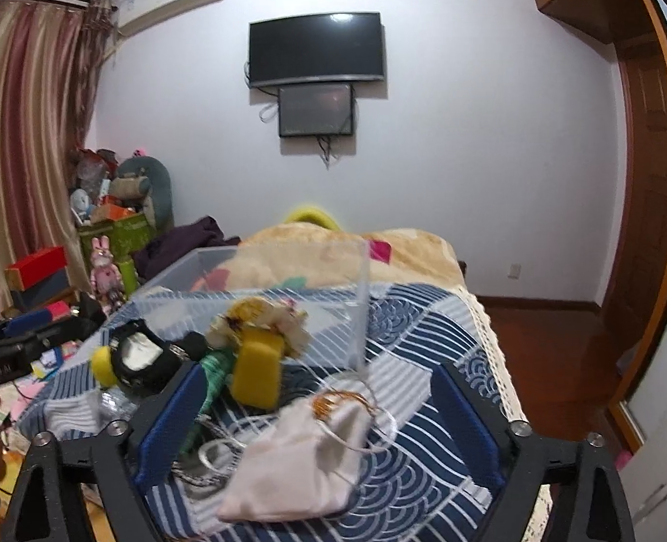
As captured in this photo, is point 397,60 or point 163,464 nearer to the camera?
point 163,464

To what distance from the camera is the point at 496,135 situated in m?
1.397

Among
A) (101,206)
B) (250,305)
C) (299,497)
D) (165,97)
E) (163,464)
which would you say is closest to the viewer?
(163,464)

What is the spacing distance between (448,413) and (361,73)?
5.395 ft

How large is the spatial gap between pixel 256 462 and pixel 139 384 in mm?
125

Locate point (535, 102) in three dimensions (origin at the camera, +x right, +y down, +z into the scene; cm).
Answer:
(122.1, -102.6, 127.1)

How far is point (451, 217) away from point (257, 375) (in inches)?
64.17

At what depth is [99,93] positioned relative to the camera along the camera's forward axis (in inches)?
56.99

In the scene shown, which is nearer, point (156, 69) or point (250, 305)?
point (250, 305)

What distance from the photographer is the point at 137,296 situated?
0.940ft

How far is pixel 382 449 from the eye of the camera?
0.187 m

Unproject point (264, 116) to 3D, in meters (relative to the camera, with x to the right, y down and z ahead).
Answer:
(-0.379, -0.887, 1.509)

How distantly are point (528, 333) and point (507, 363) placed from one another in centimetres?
37.8

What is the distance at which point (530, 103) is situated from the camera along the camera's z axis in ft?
4.207

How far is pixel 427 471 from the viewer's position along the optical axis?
0.531 feet

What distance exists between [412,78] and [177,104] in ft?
4.648

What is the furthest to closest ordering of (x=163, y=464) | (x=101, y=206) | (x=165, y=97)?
1. (x=165, y=97)
2. (x=101, y=206)
3. (x=163, y=464)

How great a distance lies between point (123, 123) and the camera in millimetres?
1544

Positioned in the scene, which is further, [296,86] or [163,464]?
[296,86]

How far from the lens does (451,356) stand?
0.834ft

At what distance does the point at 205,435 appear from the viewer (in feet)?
0.646

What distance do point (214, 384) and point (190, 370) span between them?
14.3 centimetres

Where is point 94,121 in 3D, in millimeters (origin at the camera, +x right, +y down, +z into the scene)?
(-1799, -1197, 1521)
